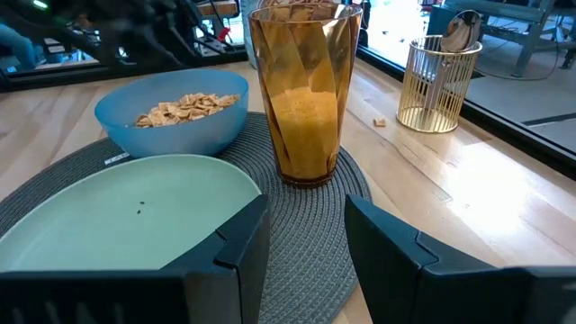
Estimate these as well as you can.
Prompt: Compute the depth of the tumbler at (306, 90) in camera coordinates. (in centimetres)
Response: 23.4 cm

Prompt: What's the front-to-back distance from the spoon at (459, 32) to the surface at (433, 119), relative to the camera (centimetres)?
Response: 5.8 cm

Prompt: Say how far the spoon at (459, 32) is from the tumbler at (306, 90). (in centimetres)
Response: 20.7 cm

Prompt: Quick check: how far is the surface at (433, 119) from the surface at (93, 266) (centimetres)?
Response: 39.2 cm

Prompt: what's the real distance the surface at (189, 159) to the surface at (363, 97)
(in centimetres)
Response: 30.6 cm

